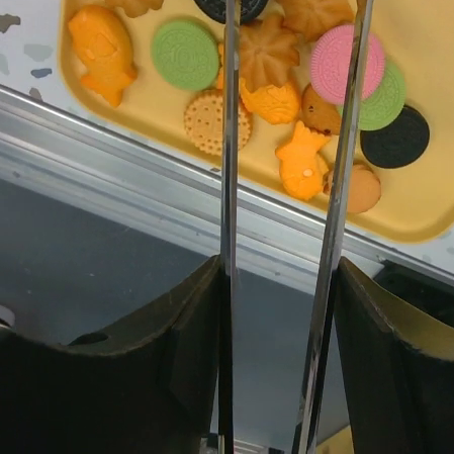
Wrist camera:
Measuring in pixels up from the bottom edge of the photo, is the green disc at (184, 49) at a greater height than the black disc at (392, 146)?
yes
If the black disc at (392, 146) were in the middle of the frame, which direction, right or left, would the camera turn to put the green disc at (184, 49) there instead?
left
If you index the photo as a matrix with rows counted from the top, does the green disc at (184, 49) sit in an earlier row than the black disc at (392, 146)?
yes
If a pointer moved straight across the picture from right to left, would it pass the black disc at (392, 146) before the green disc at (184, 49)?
yes
